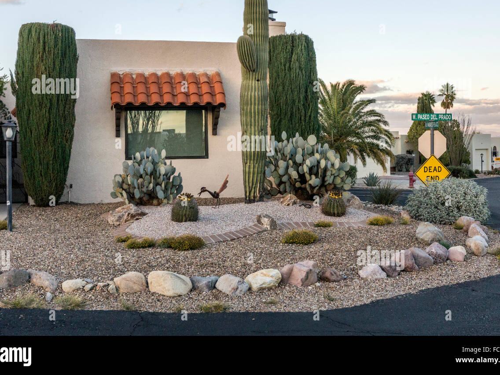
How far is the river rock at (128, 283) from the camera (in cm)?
538.3
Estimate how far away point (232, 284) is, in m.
5.367
